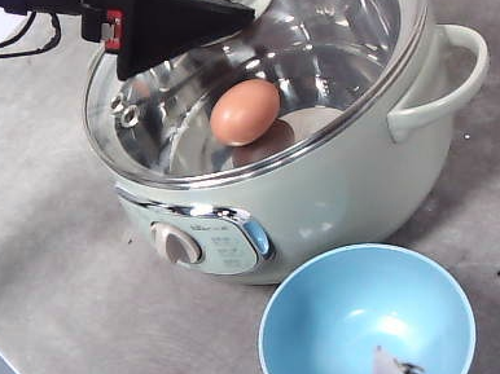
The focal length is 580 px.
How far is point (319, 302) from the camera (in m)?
0.39
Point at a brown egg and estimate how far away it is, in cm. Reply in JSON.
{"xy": [245, 110], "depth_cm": 43.7}
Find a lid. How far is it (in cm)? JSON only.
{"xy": [341, 23], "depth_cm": 43.3}
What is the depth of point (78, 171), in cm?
62.8
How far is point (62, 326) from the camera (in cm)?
51.7
